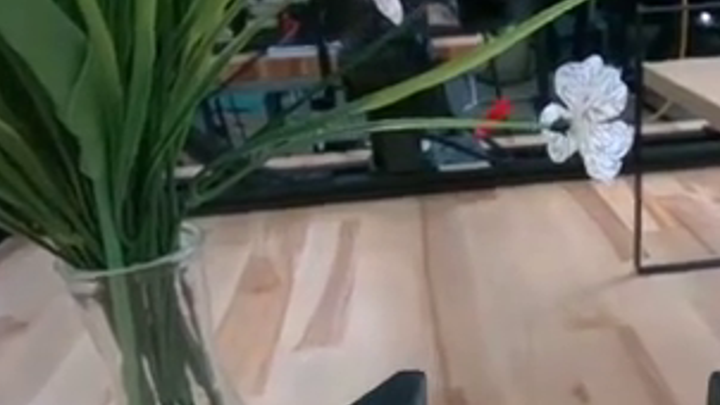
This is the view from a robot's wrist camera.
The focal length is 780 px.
The surface at (x=113, y=220) — depth? Reply in plain English.

Close to 228 mm.

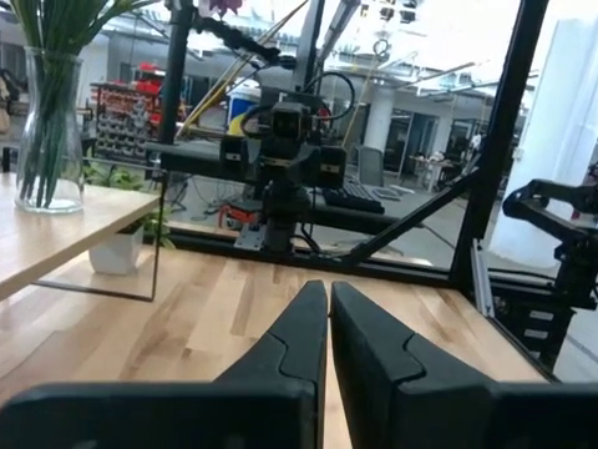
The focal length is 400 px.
The surface at (x=434, y=287) — depth? Reply in plain English.

Close to 891 mm.

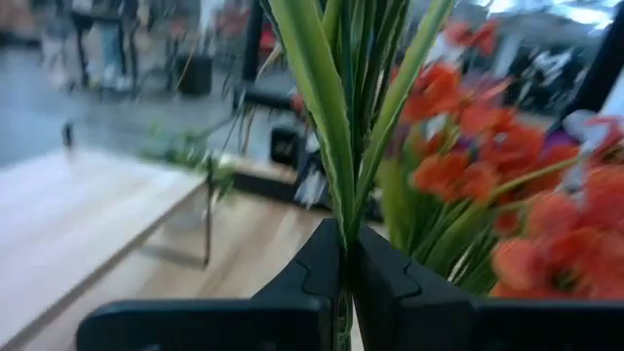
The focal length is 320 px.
The surface at (x=93, y=178) — depth? Reply in plain English.

Close to 460 mm.

